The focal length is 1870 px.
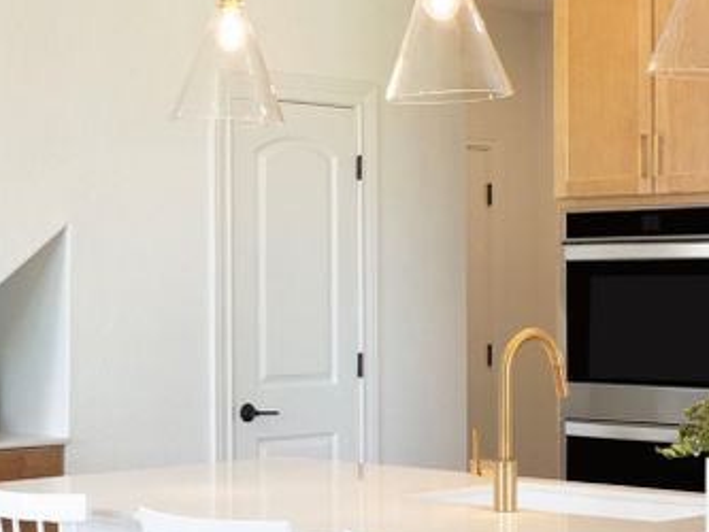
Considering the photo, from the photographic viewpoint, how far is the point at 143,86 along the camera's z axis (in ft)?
20.4

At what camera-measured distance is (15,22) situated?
5.91m

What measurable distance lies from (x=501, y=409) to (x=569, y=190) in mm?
2331

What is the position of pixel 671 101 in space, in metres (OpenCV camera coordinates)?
(0.99, -0.52, 5.81)

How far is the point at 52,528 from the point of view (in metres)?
5.99

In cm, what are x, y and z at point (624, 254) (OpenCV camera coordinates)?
(86, -4, 593)

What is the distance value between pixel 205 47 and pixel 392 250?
9.84ft

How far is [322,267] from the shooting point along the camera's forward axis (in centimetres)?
673

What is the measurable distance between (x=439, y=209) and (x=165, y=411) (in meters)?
1.46

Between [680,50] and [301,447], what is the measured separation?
3.70 meters

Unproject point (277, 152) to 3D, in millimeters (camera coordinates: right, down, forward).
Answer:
(-263, -394, 6616)

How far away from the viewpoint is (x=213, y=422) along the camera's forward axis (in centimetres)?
640

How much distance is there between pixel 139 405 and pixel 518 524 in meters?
2.70

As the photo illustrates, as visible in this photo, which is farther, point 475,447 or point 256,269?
point 256,269

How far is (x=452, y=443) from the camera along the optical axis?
7129mm

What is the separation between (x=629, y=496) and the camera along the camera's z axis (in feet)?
13.4

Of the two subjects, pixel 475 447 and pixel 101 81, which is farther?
pixel 101 81

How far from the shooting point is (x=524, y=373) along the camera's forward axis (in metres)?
9.16

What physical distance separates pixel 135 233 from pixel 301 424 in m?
0.97

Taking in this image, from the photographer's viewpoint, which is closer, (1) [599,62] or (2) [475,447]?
(2) [475,447]

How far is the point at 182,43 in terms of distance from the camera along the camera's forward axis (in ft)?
20.7
